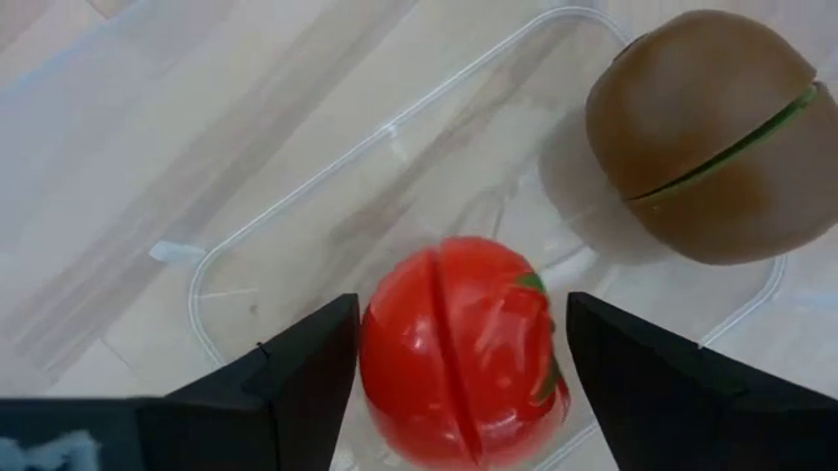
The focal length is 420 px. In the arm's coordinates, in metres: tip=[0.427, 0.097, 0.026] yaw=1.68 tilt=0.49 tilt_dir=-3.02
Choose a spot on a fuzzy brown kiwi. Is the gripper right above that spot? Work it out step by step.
Fuzzy brown kiwi: pixel (702, 131)
Where the gripper would land: (462, 308)
Gap right in the picture ≈ 0.055 m
Gap up in the picture ≈ 0.041 m
Picture right, in the arm's axes = (cos(yaw), sin(yaw)) = (cos(1.68), sin(1.68)) = (-0.109, 0.994)
Picture up, in the arm's axes = (-sin(yaw), cos(yaw)) = (-0.994, -0.109)
Move = gap right · picture right + gap up · picture up = 0.055 · (-0.109, 0.994) + 0.041 · (-0.994, -0.109) = (-0.047, 0.050) m
New position = tip + move = (0.427, 0.097) + (-0.047, 0.050) = (0.380, 0.147) m
Length of the move = √((-0.047)² + 0.050²) = 0.069 m
Lined up (within 0.02 m)? 0.069 ≥ 0.02, so no
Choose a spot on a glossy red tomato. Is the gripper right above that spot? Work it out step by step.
Glossy red tomato: pixel (466, 353)
Where the gripper would land: (462, 308)
Gap right in the picture ≈ -0.001 m
Gap up in the picture ≈ -0.008 m
Picture right, in the arm's axes = (cos(yaw), sin(yaw)) = (cos(1.68), sin(1.68)) = (-0.109, 0.994)
Picture up, in the arm's axes = (-sin(yaw), cos(yaw)) = (-0.994, -0.109)
Move = gap right · picture right + gap up · picture up = -0.001 · (-0.109, 0.994) + (-0.008) · (-0.994, -0.109) = (0.008, 0.000) m
New position = tip + move = (0.427, 0.097) + (0.008, 0.000) = (0.435, 0.097) m
Length of the move = √(0.008² + 0.000²) = 0.008 m
Lined up (within 0.02 m)? 0.008 < 0.02, so yes
